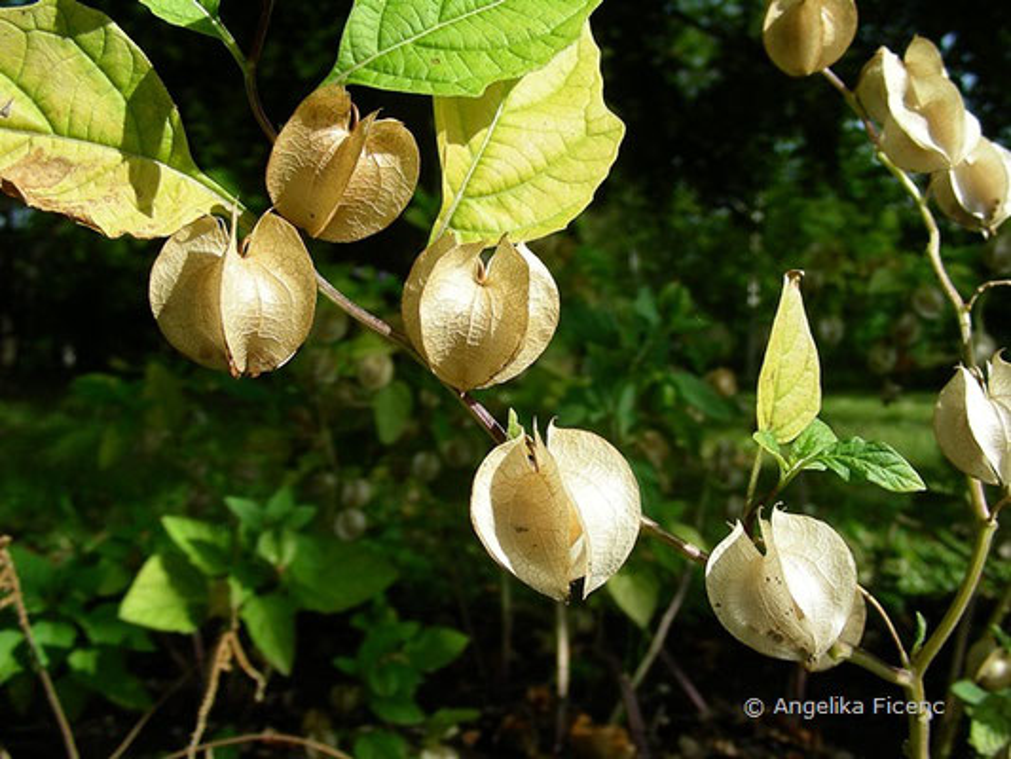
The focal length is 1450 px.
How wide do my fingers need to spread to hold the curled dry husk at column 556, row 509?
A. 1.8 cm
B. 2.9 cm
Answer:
B
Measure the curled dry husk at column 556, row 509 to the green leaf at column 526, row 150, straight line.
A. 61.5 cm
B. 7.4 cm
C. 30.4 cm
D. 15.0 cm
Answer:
B
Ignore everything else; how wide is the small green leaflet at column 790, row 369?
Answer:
1.1 cm
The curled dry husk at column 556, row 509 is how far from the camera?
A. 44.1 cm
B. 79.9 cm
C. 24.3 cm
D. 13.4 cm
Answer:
C
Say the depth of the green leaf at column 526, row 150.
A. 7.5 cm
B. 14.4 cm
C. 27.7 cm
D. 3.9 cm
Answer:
C
